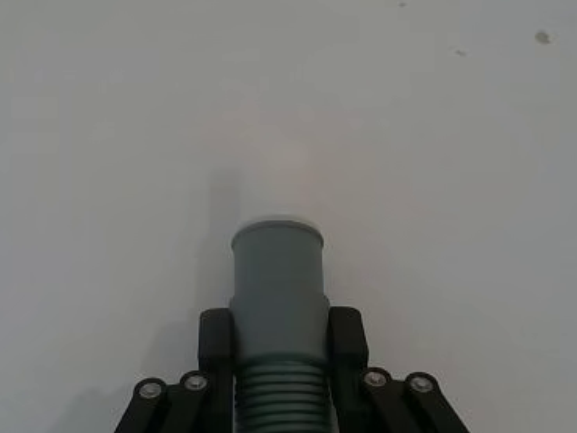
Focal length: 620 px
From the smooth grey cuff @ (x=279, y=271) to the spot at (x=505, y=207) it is 101mm.
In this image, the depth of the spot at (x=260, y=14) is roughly 263mm.
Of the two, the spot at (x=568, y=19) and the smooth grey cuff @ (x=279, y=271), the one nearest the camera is the smooth grey cuff @ (x=279, y=271).
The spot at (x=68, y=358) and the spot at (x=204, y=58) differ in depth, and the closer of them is the spot at (x=68, y=358).
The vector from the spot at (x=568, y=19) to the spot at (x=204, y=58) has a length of 156mm.
